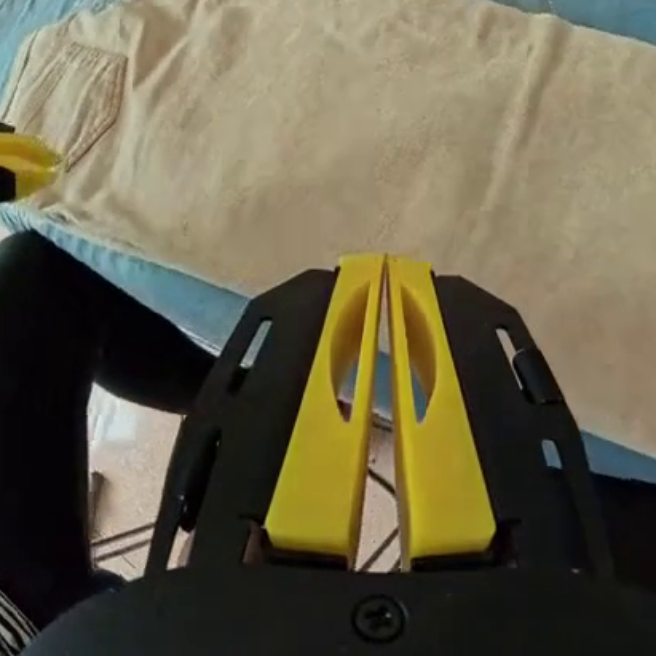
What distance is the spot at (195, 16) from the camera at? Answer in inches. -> 16.5
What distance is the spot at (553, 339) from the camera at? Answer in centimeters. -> 26.1
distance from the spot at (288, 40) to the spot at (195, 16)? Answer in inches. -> 5.9
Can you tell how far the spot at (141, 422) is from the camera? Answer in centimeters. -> 123.8
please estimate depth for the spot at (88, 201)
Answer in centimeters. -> 44.0
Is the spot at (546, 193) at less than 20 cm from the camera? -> Nope
